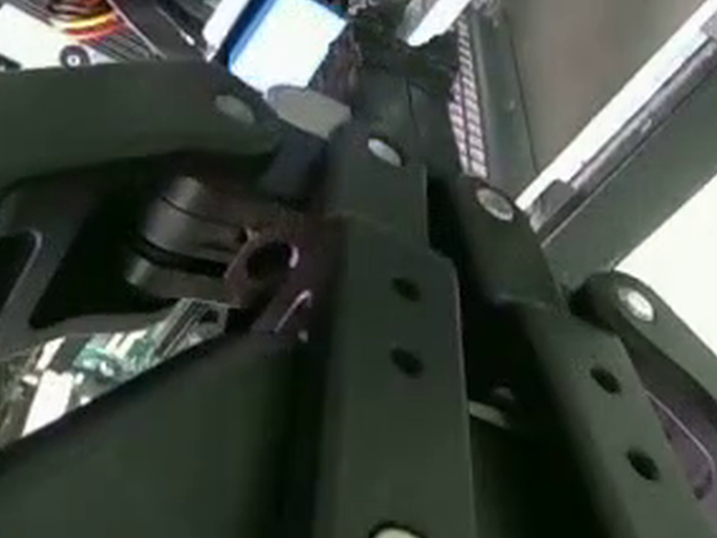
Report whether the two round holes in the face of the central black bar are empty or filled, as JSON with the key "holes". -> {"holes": "empty"}
distance camera the surface at <566, 387> -> 3.6 inches
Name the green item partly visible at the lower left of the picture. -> a circuit board
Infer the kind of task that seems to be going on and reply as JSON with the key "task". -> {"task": "handling or assembling electronic parts"}
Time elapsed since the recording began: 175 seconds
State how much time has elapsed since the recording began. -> 175 seconds
